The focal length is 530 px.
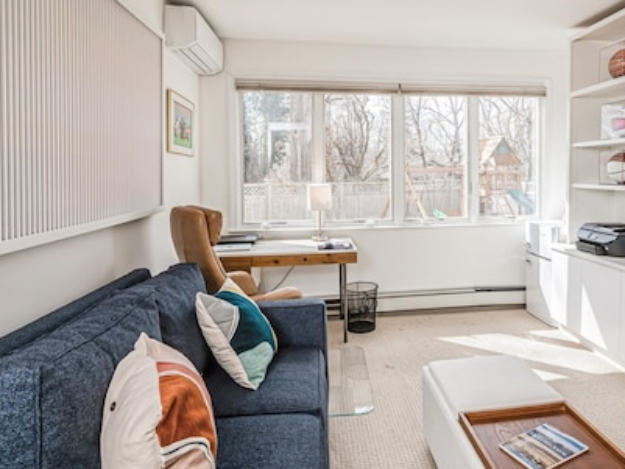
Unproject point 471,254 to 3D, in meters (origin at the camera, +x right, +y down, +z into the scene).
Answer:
(1.49, 0.19, 4.84)

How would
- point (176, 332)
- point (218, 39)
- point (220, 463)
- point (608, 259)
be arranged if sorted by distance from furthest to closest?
point (218, 39), point (608, 259), point (176, 332), point (220, 463)

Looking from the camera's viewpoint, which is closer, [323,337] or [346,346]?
[323,337]

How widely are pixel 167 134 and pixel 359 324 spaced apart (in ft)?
6.97

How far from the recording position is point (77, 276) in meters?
2.36

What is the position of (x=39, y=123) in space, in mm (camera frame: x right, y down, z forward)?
(-952, -392, 1983)

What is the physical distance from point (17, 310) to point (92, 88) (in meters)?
1.04

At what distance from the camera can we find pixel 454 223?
4852 millimetres

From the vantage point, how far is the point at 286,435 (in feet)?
5.62

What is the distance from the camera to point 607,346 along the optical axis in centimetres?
333

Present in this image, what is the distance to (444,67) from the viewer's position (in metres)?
4.70

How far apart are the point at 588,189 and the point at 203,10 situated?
3.14 meters

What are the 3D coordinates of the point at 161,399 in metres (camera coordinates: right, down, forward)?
(-0.35, 0.39, 1.32)

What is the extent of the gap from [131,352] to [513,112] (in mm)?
4380

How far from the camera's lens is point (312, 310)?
267 centimetres

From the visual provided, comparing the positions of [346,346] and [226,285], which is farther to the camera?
[346,346]

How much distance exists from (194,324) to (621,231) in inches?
112

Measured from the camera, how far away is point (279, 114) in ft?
15.6

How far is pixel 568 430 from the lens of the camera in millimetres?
1745

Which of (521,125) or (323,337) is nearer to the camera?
(323,337)

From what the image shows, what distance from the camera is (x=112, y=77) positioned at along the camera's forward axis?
105 inches

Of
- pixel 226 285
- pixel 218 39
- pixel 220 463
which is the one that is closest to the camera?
pixel 220 463

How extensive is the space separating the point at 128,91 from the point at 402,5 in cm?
192
